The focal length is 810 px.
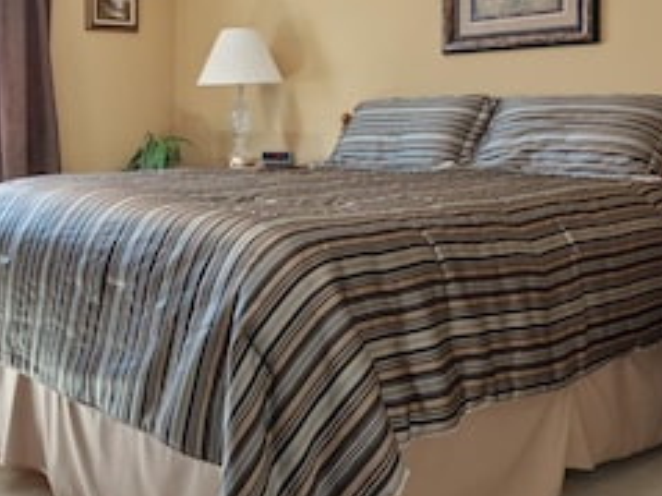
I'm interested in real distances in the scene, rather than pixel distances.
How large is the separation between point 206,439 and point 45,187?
1.07 metres

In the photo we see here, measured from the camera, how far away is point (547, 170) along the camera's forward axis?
311 centimetres

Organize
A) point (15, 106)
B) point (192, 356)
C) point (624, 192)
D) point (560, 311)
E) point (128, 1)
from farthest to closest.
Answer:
point (128, 1)
point (15, 106)
point (624, 192)
point (560, 311)
point (192, 356)

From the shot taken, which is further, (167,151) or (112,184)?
(167,151)

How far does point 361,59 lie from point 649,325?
78.9 inches

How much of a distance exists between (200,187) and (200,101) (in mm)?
2656

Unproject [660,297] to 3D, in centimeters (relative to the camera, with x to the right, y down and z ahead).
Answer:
(89, 11, 265)

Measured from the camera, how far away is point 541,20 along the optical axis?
11.5 ft

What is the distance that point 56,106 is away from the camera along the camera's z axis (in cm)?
430

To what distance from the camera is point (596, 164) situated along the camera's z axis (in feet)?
9.87

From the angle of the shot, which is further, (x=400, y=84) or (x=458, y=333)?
(x=400, y=84)

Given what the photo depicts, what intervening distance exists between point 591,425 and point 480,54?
5.71 feet

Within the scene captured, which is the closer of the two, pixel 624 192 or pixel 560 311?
pixel 560 311

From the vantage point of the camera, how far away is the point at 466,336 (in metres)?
1.94

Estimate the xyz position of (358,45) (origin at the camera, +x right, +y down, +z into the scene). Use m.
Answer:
(0.13, -1.01, 4.10)

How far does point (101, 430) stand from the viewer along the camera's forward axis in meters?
1.92

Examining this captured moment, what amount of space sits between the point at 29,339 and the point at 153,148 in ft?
9.15

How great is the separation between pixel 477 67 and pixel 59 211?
221cm

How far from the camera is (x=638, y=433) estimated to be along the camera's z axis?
2778 mm

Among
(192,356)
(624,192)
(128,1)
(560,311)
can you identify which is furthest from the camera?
(128,1)

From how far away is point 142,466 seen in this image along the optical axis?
182 cm

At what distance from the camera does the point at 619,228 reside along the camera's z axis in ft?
8.40

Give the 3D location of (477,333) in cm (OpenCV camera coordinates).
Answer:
(30, 17, 197)
